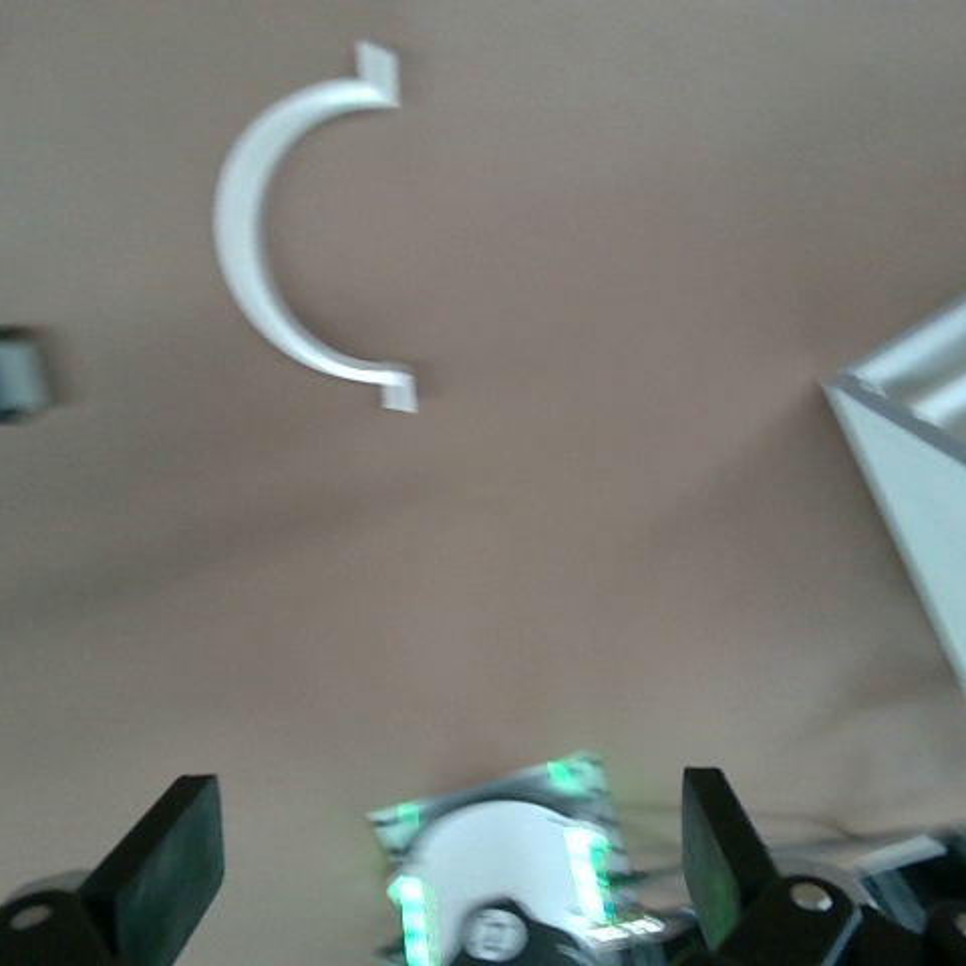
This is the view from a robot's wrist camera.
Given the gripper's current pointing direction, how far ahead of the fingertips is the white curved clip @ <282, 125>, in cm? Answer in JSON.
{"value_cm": 27.0}
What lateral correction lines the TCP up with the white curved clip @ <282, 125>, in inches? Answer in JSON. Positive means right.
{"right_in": -4.3}
